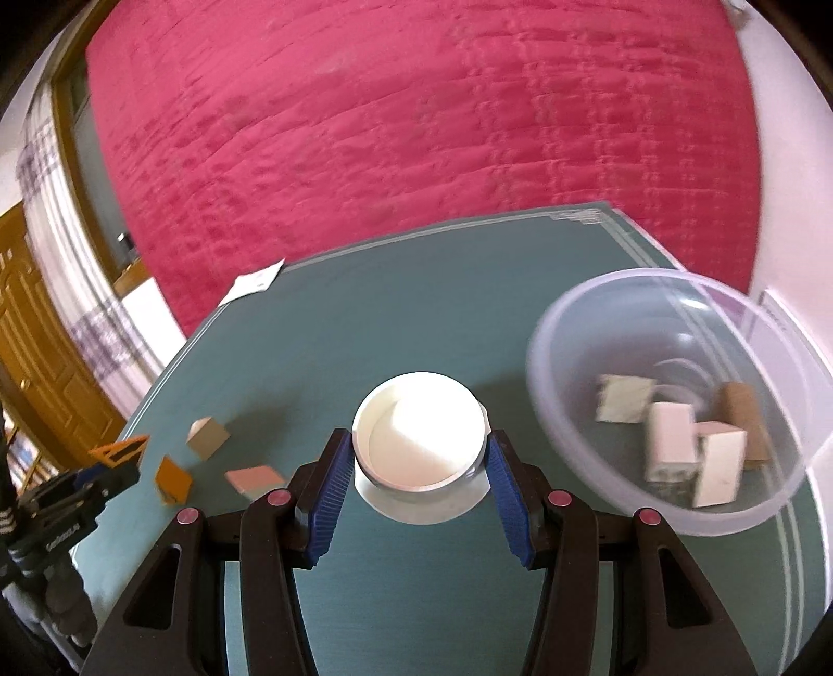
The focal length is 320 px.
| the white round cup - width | 4.9 cm |
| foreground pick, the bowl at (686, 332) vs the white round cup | the white round cup |
